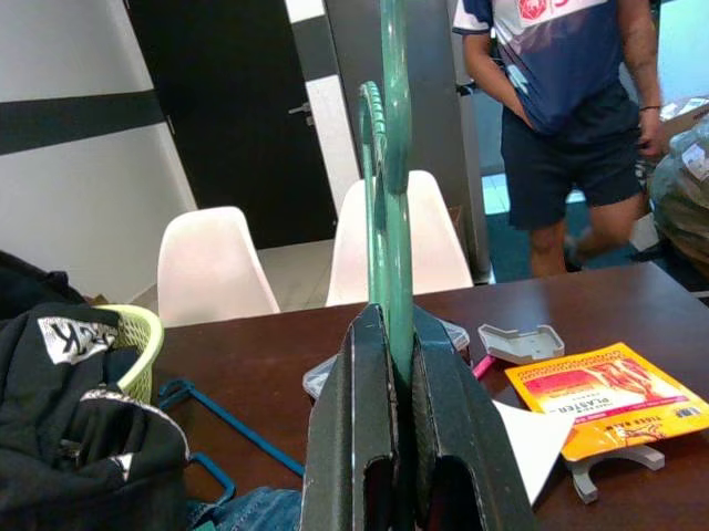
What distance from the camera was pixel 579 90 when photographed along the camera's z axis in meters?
1.141

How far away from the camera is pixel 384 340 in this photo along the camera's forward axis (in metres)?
0.086

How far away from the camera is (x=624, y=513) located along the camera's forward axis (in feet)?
0.999

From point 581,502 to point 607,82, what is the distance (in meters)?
1.160

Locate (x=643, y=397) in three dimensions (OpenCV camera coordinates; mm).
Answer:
(239, 110, 371)

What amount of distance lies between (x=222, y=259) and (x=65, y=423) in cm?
69.2

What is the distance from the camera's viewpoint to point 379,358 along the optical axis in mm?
80

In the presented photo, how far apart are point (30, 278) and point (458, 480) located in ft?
2.505

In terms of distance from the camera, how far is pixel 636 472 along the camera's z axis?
331 mm

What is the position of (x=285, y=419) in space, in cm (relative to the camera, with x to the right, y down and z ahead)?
(-7.3, 16.1, 46.6)

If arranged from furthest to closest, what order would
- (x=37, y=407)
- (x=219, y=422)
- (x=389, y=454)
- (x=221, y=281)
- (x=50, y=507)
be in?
(x=221, y=281) > (x=219, y=422) > (x=37, y=407) > (x=50, y=507) > (x=389, y=454)

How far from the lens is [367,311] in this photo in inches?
3.86

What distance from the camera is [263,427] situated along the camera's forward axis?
18.19 inches

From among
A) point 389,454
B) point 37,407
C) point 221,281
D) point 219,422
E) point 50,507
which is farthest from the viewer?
point 221,281

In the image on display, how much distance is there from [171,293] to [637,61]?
1317mm

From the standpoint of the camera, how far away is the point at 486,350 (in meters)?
0.470

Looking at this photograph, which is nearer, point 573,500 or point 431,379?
point 431,379

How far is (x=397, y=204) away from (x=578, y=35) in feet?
4.123

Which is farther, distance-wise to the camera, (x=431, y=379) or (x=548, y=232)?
(x=548, y=232)

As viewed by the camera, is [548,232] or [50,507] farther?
[548,232]

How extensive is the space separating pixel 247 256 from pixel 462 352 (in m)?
0.654

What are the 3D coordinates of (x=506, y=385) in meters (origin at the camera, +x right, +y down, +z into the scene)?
(0.151, 0.120, 0.445)

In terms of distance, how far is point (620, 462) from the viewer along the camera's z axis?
1.120 ft
